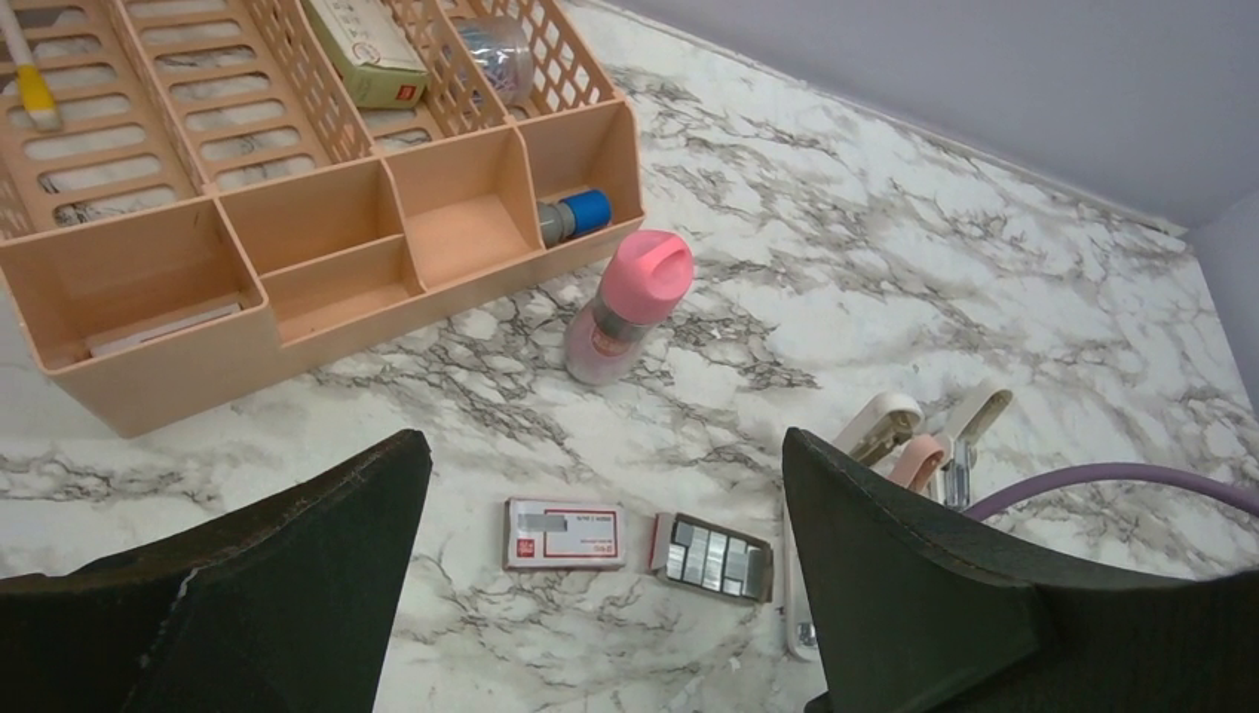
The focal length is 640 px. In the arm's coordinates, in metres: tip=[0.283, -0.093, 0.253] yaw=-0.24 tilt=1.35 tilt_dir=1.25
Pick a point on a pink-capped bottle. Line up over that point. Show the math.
Pink-capped bottle: at (649, 274)
Where the gripper would land: (468, 586)
Gap right in the image ≈ 0.054 m
Gap up in the image ≈ 0.131 m
Image right, in the arm's axes = (cos(yaw), sin(yaw)) = (cos(-0.24), sin(-0.24)) = (0.971, -0.238)
Image up, in the arm's axes = (-sin(yaw), cos(yaw)) = (0.238, 0.971)
Move = gap right * image right + gap up * image up = 0.054 * (0.971, -0.238) + 0.131 * (0.238, 0.971) = (0.084, 0.114) m
New position = tip + move = (0.283, -0.093) + (0.084, 0.114) = (0.367, 0.021) m
Length of the move = sqrt(0.084^2 + 0.114^2) = 0.142 m
Lined up to begin with (within 0.02 m)? 0.142 >= 0.02, so no
